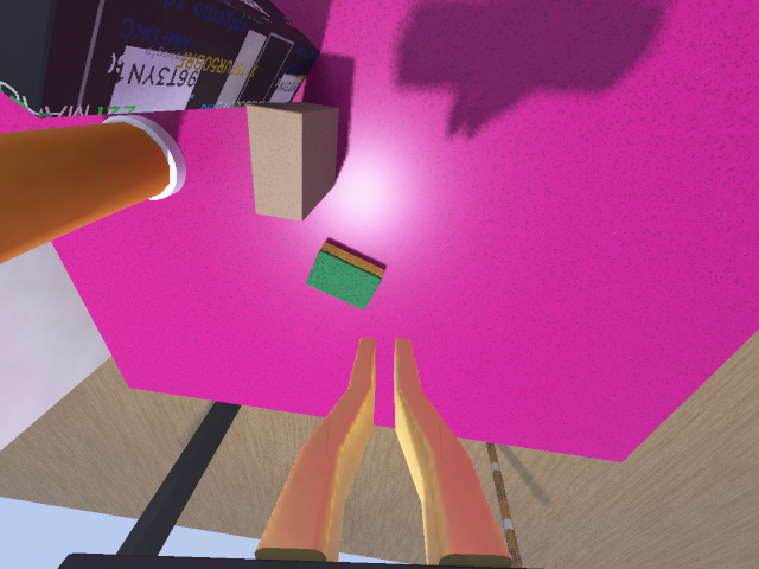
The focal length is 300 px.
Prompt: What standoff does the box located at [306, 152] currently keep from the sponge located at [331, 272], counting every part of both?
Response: 7 cm

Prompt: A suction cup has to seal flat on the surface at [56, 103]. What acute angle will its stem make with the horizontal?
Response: 0°

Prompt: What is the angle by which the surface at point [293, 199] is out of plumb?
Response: 90°

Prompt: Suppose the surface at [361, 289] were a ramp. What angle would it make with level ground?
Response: 0°

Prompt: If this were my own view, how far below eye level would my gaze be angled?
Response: 58°

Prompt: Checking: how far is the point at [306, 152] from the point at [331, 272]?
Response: 18 cm

